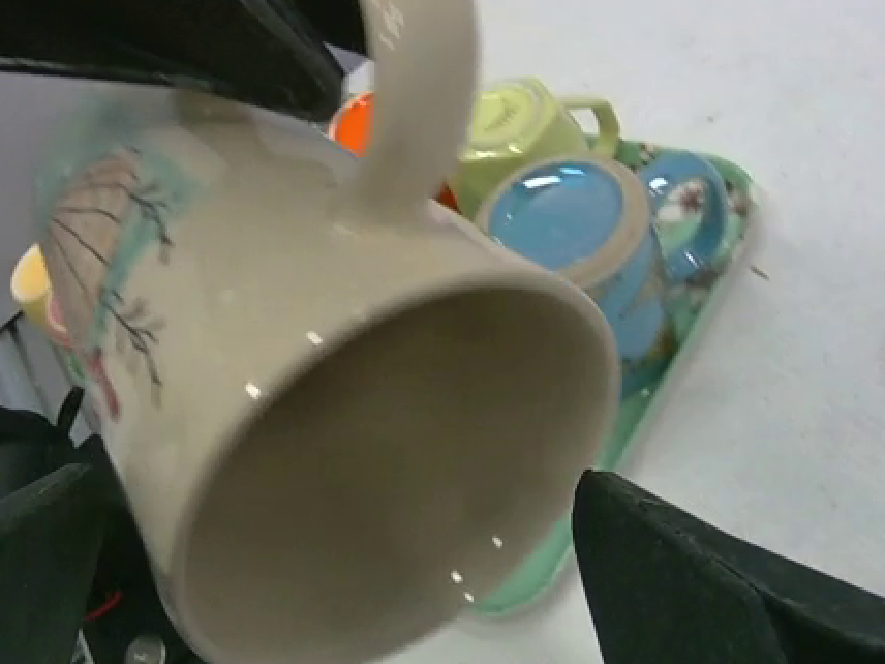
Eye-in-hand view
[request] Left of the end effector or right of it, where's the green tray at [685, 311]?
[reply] Looks like right.
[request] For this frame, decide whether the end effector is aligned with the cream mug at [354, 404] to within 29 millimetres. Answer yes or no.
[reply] Yes
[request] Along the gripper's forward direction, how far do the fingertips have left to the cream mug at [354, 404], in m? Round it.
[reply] Looks like 0.03 metres.
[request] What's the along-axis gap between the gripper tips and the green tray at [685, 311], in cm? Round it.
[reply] The green tray at [685, 311] is 24 centimetres ahead.
